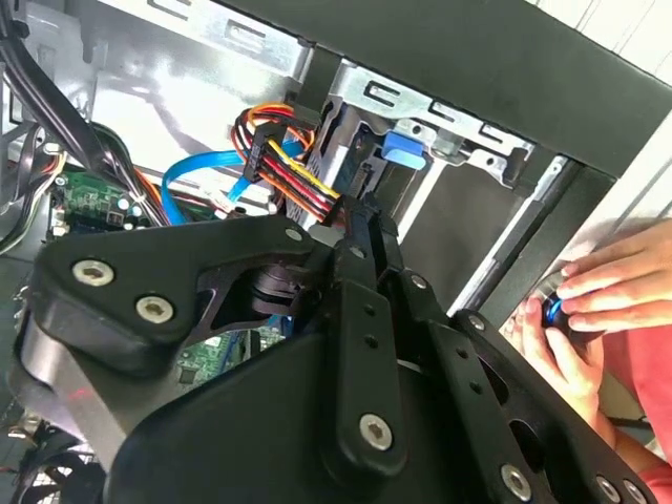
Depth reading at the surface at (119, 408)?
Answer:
Around 62 millimeters
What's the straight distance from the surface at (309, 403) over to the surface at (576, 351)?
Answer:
Around 443 millimeters
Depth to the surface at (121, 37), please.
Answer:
Around 264 millimeters
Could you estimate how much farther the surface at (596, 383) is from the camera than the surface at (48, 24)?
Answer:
Around 225 millimeters
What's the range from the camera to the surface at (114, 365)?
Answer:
Around 66 millimeters
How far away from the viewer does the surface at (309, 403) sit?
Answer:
Around 71 millimeters
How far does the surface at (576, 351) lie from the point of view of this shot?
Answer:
Around 425 millimeters
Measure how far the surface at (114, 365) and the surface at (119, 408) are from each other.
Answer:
Around 7 millimeters
